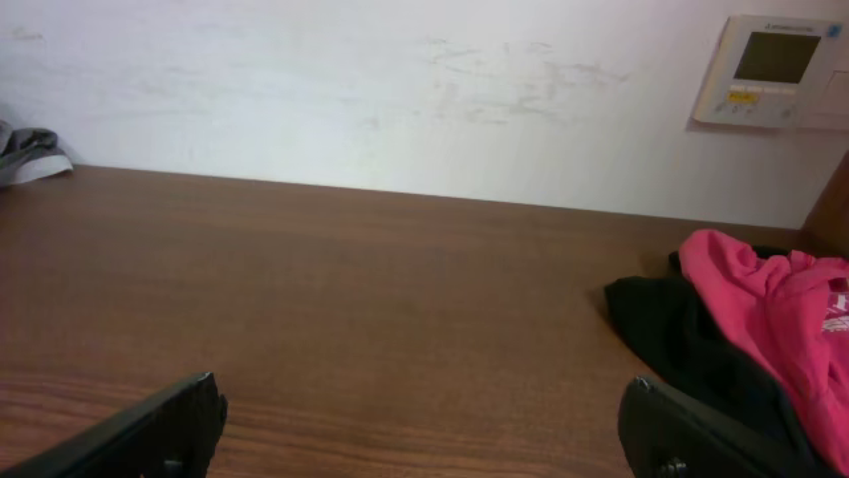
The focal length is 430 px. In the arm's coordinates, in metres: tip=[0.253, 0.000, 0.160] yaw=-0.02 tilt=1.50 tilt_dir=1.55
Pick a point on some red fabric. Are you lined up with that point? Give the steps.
Red fabric: at (774, 298)
Going straight down, the gripper lands: below the image
Error right in the image: about 0.313 m
Error up in the image: about 0.234 m
Image right, in the arm's axes = (cos(yaw), sin(yaw)) = (cos(-0.02), sin(-0.02)) = (1.000, -0.020)
Image up, in the arm's axes = (-sin(yaw), cos(yaw)) = (0.020, 1.000)
Move = error right * image right + error up * image up = 0.313 * (1.000, -0.020) + 0.234 * (0.020, 1.000) = (0.318, 0.228) m
Goal = tip + move = (0.253, 0.000) + (0.318, 0.228) = (0.571, 0.228) m
Length of the move = sqrt(0.318^2 + 0.228^2) = 0.391 m
Lined up (within 0.02 m)? 0.391 >= 0.02, so no
